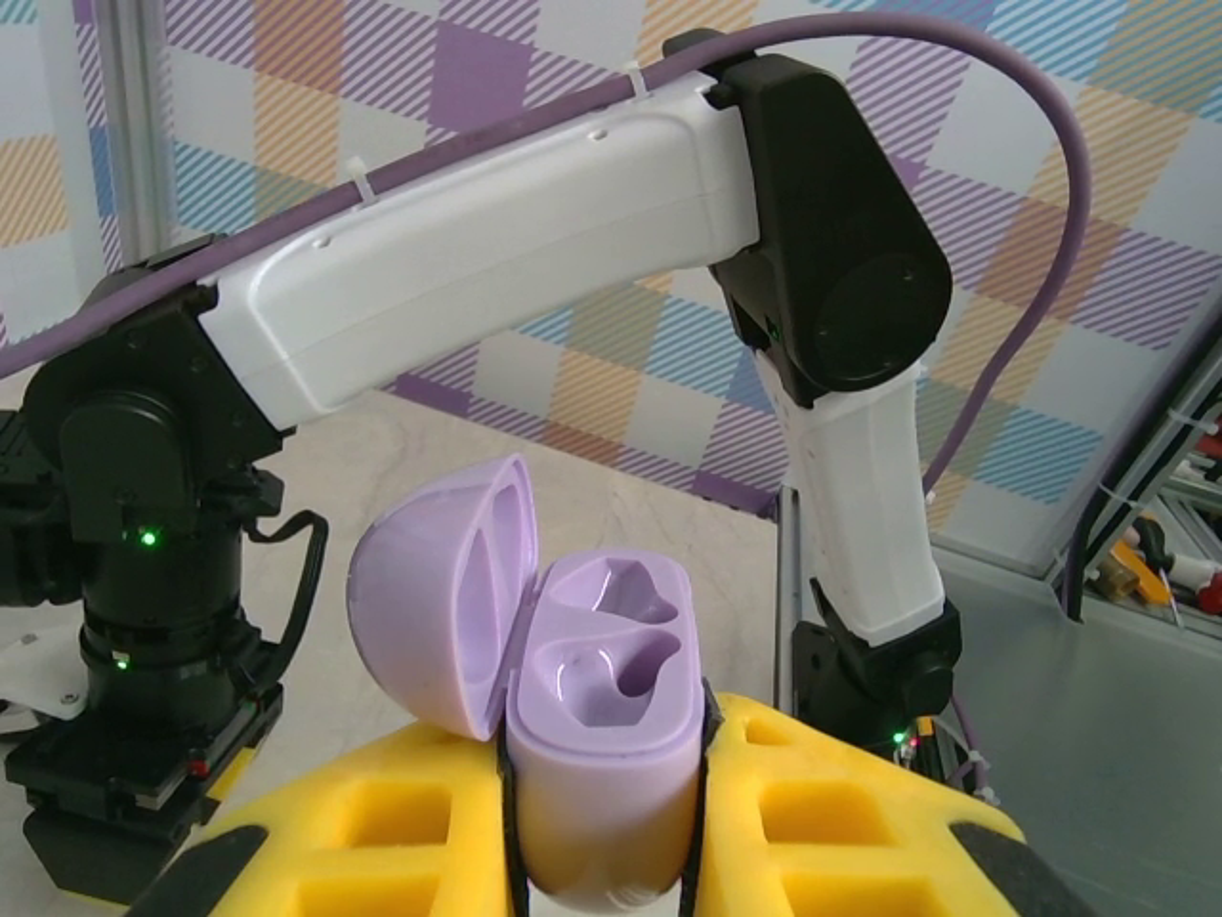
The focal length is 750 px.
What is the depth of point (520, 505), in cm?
10.0
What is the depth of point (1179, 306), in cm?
64.6
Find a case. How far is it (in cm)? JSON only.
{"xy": [596, 736], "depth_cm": 7.6}
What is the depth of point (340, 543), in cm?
57.5
